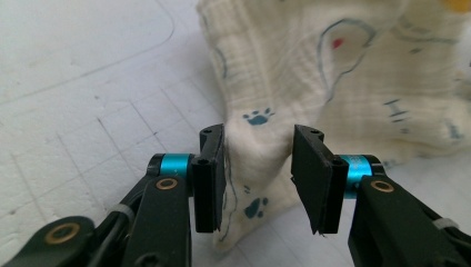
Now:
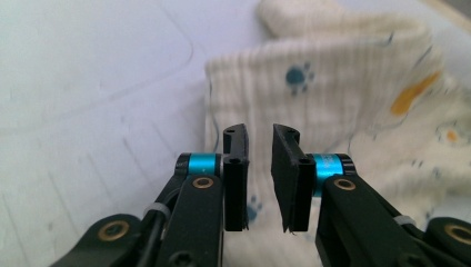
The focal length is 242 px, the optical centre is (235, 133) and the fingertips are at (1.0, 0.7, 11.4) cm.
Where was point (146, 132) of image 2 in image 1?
[123, 110]
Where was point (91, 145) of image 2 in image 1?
[61, 124]
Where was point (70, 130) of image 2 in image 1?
[37, 109]
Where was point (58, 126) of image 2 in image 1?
[23, 104]
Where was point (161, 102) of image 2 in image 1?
[141, 80]
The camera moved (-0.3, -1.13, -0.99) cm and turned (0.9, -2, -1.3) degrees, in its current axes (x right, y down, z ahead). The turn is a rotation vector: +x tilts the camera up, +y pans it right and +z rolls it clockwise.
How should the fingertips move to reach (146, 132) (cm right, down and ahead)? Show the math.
Match in image 1: (123, 110)
Lens distortion: small
Corrected for the turn = (123, 110) rotated by (-0.9, 2, 1.3) degrees = (134, 112)
Parallax in y = 112 - 132 = -20 px
Pixels from centre = 112 - 133 = -21 px
Depth = (focal length * move down - pixels from centre * move ahead) / parallax = (242 * (-1.13) - (-21) * (-0.99)) / (-20) = (-273.46 - 20.79) / (-20) = -294.25 / (-20) = 14.7 cm
Right of the camera = (x - centre x) * depth / focal length = (146 - 235) * 14.7 / 242 = -5.4 cm
Down from the camera = (y - centre y) * depth / focal length = (132 - 133) * 14.7 / 242 = -0.1 cm
From the fingertips = (right, down, depth) - fingertips = (-5.4, -0.1, 14.7) - (1.0, 0.7, 11.4) = (-6.4, -0.8, 3.3) cm
Is that point where the fingertips would close? no
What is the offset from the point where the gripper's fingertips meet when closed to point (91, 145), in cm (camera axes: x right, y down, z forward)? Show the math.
Match in image 1: (61, 124)
Lens distortion: small
Corrected for the turn = (61, 124) rotated by (-0.9, 2, 1.3) degrees = (74, 124)
Parallax in y = 124 - 145 = -21 px
Pixels from centre = 124 - 133 = -9 px
Depth = (focal length * move down - pixels from centre * move ahead) / parallax = (242 * (-1.13) - (-9) * (-0.99)) / (-21) = (-273.46 - 8.91) / (-21) = -282.37 / (-21) = 13.4 cm
Right of the camera = (x - centre x) * depth / focal length = (91 - 235) * 13.4 / 242 = -8.0 cm
Down from the camera = (y - centre y) * depth / focal length = (145 - 133) * 13.4 / 242 = 0.7 cm
From the fingertips = (right, down, depth) - fingertips = (-8.0, 0.7, 13.4) - (1.0, 0.7, 11.4) = (-9.0, 0.0, 2.0) cm
Is that point where the fingertips would close? no
